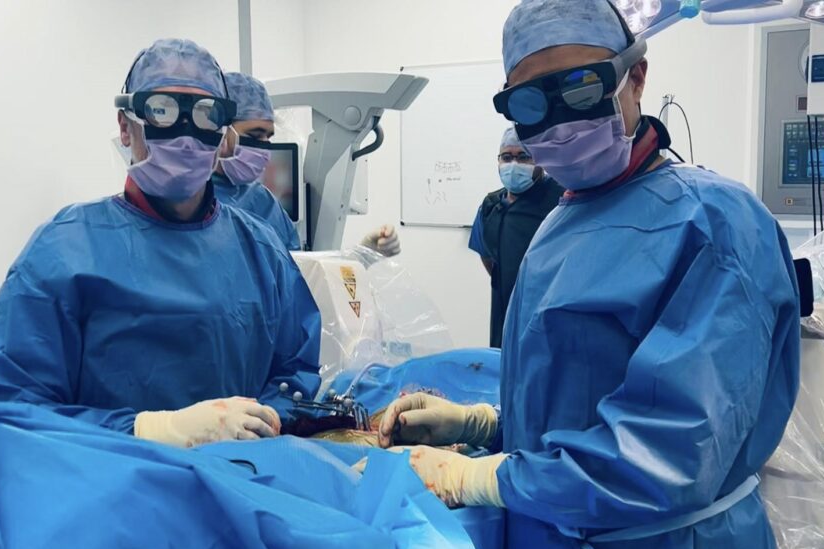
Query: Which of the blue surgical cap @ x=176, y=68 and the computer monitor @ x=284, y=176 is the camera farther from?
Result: computer monitor
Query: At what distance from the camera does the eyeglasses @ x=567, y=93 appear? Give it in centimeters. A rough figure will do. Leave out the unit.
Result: 171
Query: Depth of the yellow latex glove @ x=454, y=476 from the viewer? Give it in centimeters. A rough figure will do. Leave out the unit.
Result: 170
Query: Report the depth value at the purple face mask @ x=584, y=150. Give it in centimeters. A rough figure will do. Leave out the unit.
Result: 173
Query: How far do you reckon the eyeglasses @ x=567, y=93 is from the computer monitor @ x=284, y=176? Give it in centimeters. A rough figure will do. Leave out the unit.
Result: 170
